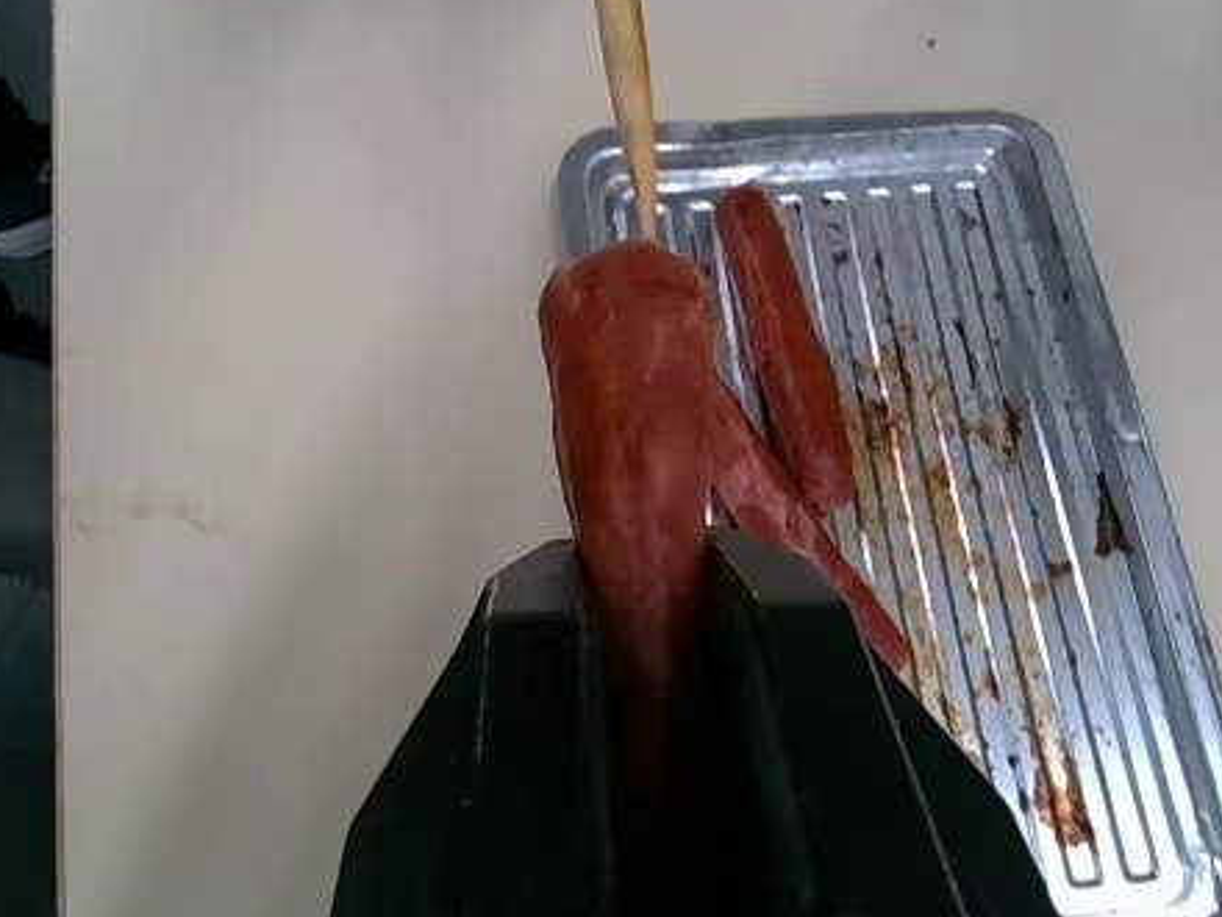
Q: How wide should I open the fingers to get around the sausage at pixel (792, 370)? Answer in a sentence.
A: I'd say 0.7 in.
